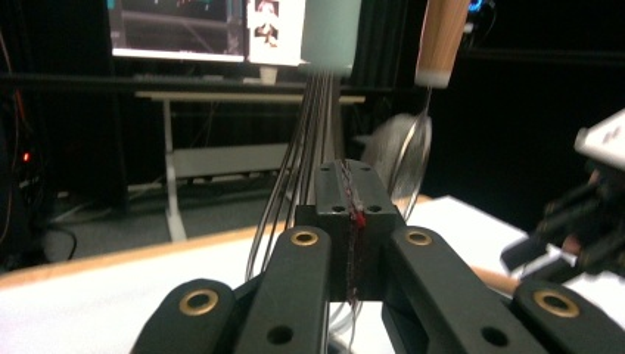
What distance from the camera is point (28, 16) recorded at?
1365mm

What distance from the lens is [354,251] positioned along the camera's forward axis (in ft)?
0.270

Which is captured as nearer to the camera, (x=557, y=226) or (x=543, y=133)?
(x=557, y=226)

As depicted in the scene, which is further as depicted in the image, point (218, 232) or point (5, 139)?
point (218, 232)

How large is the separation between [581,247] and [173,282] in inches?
16.89

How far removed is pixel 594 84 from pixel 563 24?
0.244 metres

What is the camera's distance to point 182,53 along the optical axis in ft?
4.751

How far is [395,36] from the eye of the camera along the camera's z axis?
7.983ft

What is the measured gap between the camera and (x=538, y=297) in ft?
0.184

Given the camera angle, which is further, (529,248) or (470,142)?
(470,142)

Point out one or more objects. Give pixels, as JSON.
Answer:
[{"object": "whisk wires", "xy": [305, 155]}]

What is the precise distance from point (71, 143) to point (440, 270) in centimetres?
194.9

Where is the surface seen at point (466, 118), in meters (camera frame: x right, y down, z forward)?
(0.696, -0.266, 1.443)

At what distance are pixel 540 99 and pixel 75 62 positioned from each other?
1.869 metres

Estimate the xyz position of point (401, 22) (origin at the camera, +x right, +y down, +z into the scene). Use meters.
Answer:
(0.675, -1.174, 2.419)

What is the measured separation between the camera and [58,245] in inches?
57.71

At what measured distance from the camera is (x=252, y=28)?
156.2cm

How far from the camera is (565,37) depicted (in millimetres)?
1096
